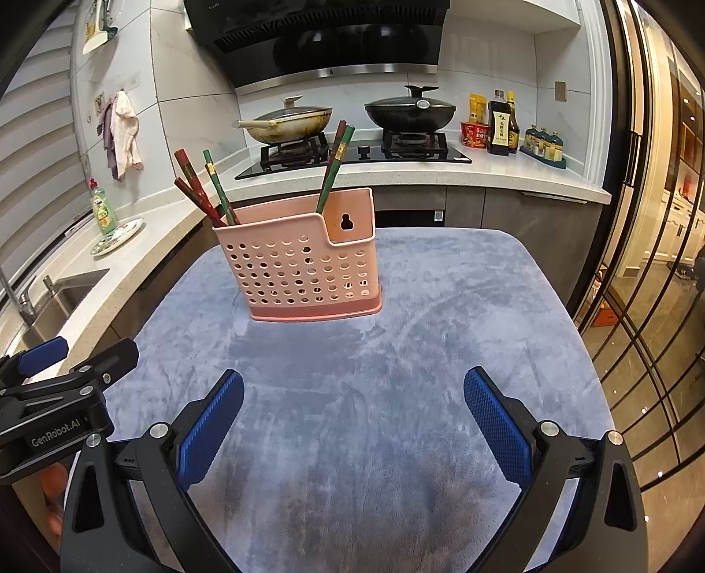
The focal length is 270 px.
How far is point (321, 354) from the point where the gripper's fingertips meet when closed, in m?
0.189

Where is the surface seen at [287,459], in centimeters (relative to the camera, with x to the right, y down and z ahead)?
(-6.2, 15.2, 21.6)

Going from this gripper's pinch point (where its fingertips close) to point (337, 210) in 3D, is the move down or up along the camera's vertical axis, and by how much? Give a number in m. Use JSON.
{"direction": "up", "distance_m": 0.141}

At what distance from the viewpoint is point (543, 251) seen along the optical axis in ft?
2.567

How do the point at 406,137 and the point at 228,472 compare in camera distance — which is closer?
the point at 228,472

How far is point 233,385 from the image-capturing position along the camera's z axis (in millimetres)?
103

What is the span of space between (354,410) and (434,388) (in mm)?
82

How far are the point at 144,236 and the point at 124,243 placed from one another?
0.281ft

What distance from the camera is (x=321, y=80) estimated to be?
0.924 meters

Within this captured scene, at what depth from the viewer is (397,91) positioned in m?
0.946

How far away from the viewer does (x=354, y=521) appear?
0.549ft

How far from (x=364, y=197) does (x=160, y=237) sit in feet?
1.659

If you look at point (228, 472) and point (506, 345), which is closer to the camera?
point (228, 472)

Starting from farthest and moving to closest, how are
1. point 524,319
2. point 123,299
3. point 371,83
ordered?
1. point 371,83
2. point 123,299
3. point 524,319

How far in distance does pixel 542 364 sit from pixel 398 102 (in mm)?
816

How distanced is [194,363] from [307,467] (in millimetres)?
212

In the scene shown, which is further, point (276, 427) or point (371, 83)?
point (371, 83)

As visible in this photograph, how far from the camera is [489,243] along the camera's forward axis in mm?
455

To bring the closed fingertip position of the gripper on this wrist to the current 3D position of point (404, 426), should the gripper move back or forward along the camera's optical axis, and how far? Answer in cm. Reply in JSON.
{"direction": "forward", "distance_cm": 10.3}

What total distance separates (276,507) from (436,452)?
15.2cm

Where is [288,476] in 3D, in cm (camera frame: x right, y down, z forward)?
(-6.0, 16.3, 20.3)

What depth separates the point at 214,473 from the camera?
0.203 m

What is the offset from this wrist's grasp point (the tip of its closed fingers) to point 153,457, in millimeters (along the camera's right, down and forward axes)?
(-60, 11, -76)

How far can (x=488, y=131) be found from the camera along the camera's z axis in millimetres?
817

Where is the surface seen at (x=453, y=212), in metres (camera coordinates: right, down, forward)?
(0.289, -0.245, 0.732)

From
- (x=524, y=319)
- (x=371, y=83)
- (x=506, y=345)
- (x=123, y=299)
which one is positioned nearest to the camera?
(x=506, y=345)

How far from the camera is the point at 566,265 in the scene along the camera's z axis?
0.812m
